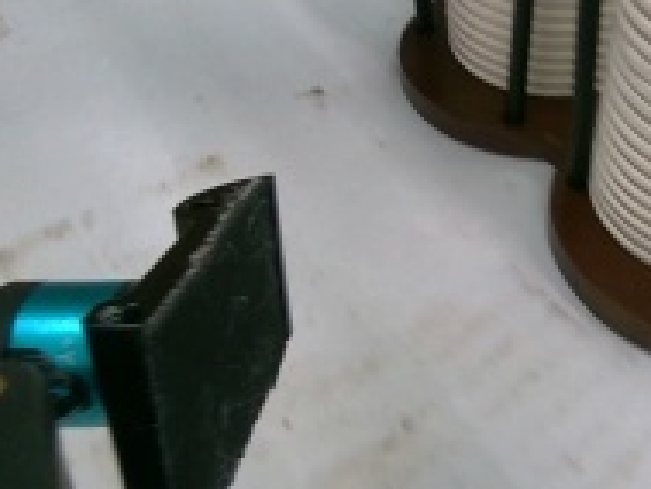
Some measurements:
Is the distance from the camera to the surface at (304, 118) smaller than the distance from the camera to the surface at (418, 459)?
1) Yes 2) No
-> 2
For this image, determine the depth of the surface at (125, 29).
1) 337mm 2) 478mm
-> 1
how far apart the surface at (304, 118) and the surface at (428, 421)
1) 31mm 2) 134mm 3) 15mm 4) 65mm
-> 2
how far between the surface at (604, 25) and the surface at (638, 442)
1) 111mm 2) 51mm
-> 1
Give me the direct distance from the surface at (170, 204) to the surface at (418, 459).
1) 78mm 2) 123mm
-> 2
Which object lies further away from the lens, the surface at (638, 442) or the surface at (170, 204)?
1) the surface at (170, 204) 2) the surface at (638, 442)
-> 1
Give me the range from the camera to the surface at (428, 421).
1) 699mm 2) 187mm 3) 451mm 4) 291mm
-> 2
